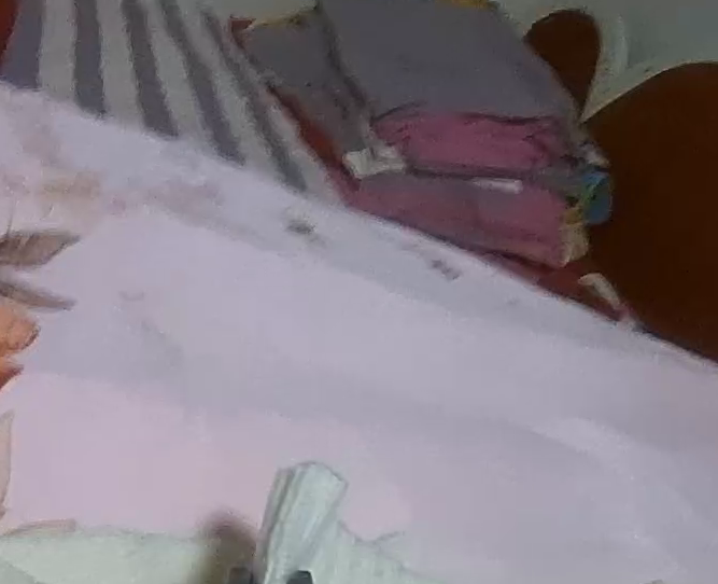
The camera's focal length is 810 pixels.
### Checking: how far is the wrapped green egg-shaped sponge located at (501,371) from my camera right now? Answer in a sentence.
I can't answer that: there isn't a wrapped green egg-shaped sponge in the photo.

